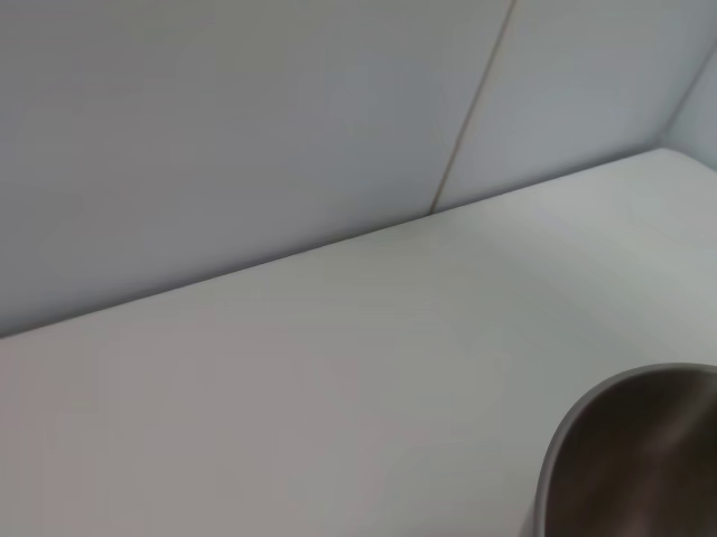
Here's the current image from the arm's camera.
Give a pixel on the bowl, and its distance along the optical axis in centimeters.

x=626, y=459, 26 cm

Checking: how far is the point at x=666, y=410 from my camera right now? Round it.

about 26 cm

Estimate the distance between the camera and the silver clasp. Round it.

silver clasp not found

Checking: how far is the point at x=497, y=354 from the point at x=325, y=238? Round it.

about 13 cm

